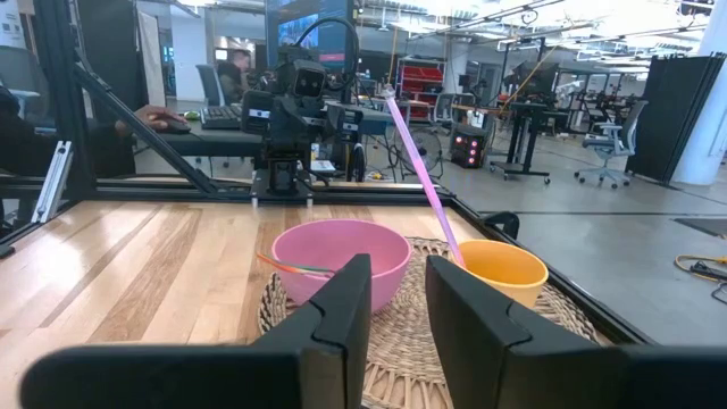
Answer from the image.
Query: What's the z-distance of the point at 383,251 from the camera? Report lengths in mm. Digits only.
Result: 449
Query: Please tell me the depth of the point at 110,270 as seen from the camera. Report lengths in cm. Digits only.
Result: 46.4
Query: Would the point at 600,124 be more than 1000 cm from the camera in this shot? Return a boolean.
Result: False
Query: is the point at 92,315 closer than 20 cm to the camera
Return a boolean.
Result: False
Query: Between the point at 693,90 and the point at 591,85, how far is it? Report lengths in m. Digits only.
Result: 1.366
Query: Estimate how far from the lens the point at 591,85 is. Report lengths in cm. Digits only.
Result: 556.0
